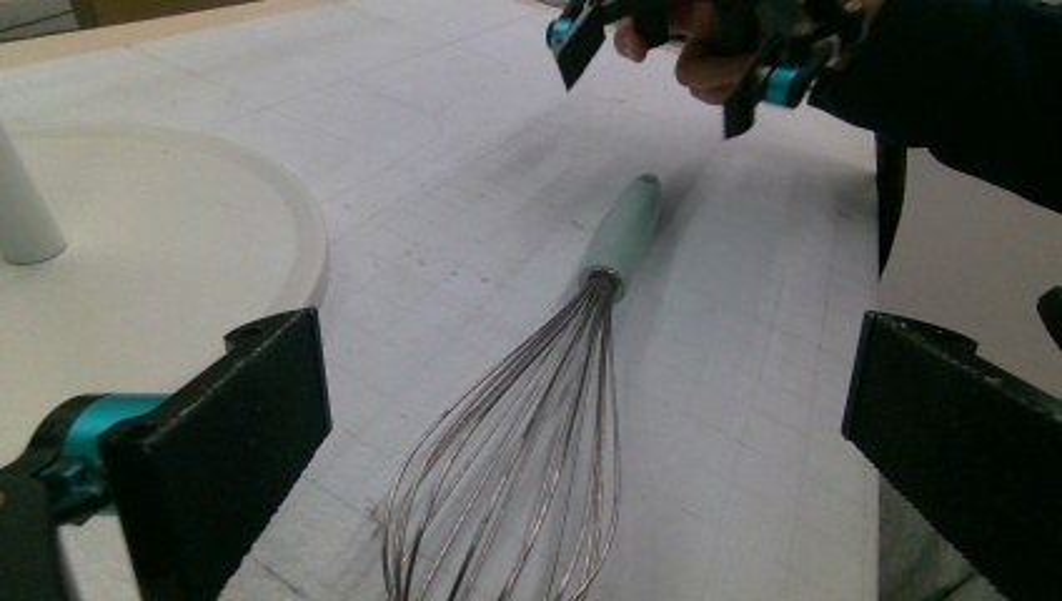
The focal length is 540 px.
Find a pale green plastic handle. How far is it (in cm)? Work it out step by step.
Position in the image: (624, 234)
Edges: (602, 221), (646, 244)
Apparent size = sqrt((646 - 602)^2 + (244 - 221)^2) = 50 px
Real size: about 2.4 cm
Distance from the camera = focal length * real size / apparent size = 540 * 2.4 / 50 = 25.9 cm
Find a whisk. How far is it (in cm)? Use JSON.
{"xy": [502, 499], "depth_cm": 16.9}
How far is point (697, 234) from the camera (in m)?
0.315
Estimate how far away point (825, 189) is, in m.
0.392
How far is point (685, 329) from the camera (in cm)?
24.9
